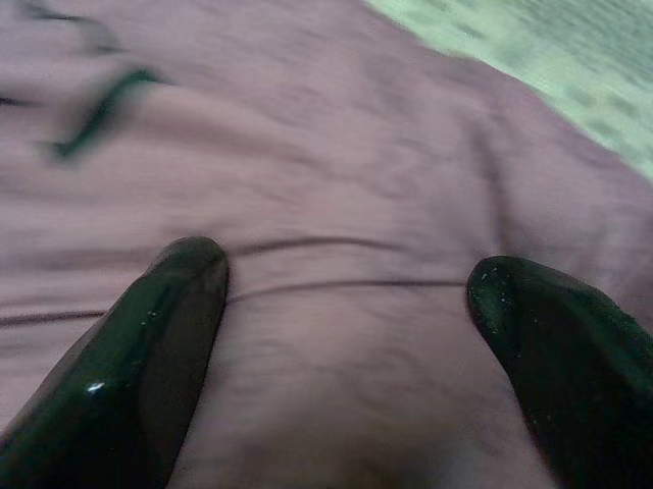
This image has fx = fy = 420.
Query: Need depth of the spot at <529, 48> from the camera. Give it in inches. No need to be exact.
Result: Looking through the camera, the spot at <529, 48> is about 6 in away.
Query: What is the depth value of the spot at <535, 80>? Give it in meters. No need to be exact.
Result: Along the camera's viewing axis, the spot at <535, 80> is 0.15 m out.
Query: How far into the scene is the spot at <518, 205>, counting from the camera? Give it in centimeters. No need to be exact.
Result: The estimated depth of the spot at <518, 205> from the camera is 10 cm.
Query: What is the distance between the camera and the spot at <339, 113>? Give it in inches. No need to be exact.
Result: The spot at <339, 113> has a depth from the camera of 4 in.
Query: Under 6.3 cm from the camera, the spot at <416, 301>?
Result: no
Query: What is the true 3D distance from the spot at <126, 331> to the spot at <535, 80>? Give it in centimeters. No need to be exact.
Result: Going straight from the spot at <126, 331> to the spot at <535, 80> covers 15 cm.
